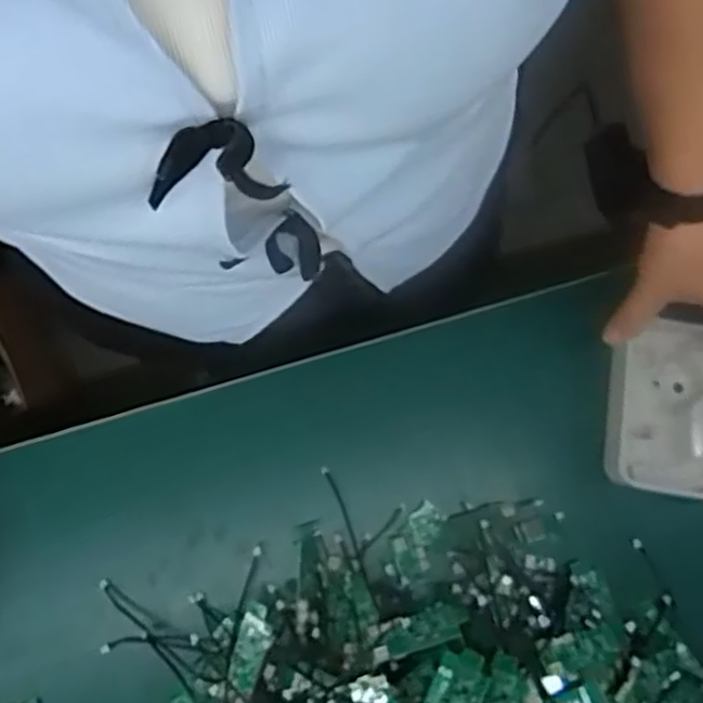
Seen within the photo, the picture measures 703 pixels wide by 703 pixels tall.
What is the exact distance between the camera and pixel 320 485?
592mm

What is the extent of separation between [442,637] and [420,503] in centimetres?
9.8

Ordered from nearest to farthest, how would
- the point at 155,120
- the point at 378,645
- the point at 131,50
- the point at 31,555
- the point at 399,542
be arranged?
the point at 131,50 → the point at 155,120 → the point at 378,645 → the point at 399,542 → the point at 31,555

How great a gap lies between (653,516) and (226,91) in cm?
68.7

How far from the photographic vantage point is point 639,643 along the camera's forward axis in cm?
56.1

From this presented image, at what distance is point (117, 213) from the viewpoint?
0.26 m

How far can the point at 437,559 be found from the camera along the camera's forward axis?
22.49 inches

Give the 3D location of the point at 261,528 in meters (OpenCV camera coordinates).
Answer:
(-0.070, 0.133, 0.587)

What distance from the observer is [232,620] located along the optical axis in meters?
0.56

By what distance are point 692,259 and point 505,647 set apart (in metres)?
0.29

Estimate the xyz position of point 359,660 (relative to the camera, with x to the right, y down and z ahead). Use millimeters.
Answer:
(4, 205, 525)

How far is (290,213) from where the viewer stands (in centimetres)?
31.8

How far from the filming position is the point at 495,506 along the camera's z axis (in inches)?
22.87

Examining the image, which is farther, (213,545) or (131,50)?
(213,545)

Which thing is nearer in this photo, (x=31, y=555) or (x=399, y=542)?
(x=399, y=542)

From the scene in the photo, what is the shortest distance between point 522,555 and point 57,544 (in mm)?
395

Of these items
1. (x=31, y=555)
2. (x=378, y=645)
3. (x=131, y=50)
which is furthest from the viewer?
(x=31, y=555)

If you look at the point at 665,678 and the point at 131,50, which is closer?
the point at 131,50

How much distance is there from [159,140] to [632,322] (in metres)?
0.43

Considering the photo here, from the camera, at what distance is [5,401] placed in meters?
1.08

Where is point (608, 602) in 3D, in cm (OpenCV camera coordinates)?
(18.4, 18.0, 57.0)

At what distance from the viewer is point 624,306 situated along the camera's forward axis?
0.56 meters

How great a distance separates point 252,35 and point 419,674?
44.4cm
